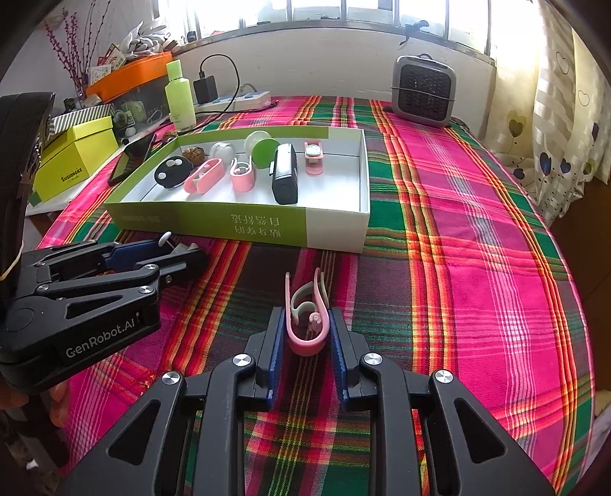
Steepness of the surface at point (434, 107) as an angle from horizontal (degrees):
88
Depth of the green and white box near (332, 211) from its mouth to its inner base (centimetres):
3.6
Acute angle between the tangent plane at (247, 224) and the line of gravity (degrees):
1
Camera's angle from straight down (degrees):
41
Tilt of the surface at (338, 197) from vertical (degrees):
88
